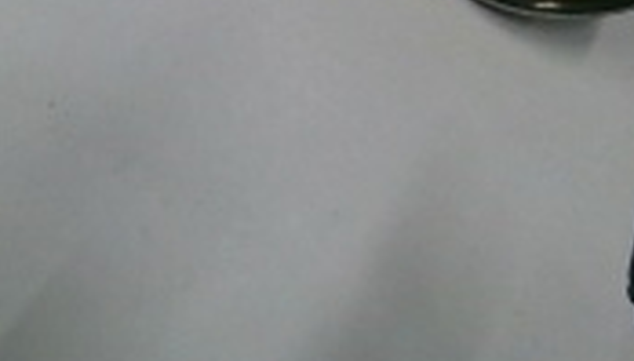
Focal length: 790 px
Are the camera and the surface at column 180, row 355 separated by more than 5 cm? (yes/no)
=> Yes.
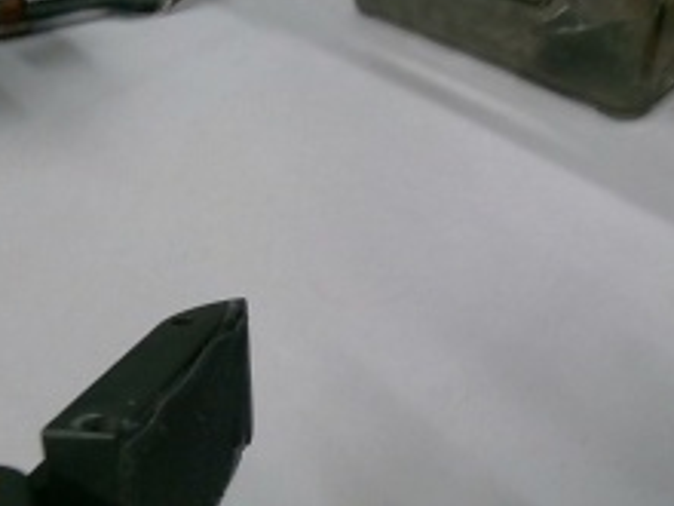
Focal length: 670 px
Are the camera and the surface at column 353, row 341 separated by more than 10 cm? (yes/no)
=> Yes.
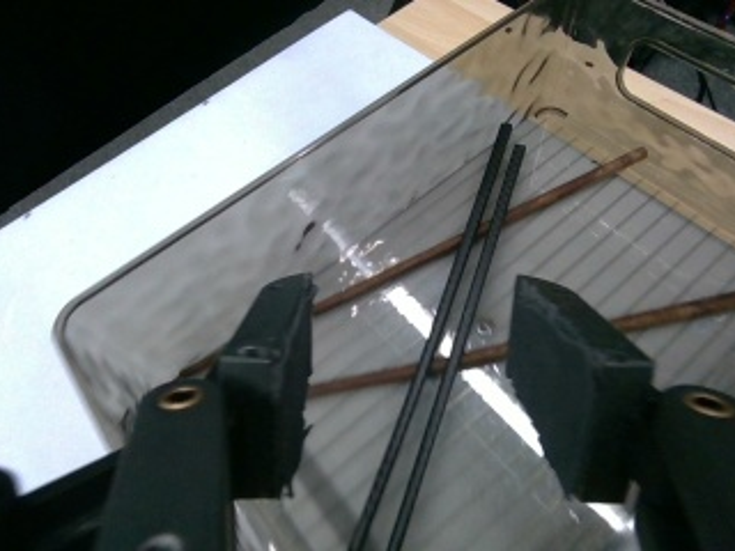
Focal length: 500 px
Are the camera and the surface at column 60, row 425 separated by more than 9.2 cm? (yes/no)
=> Yes.
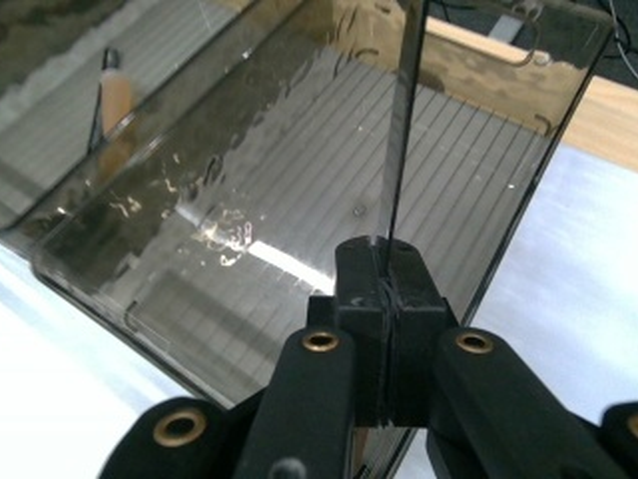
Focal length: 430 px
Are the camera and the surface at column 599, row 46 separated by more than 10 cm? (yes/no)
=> Yes.
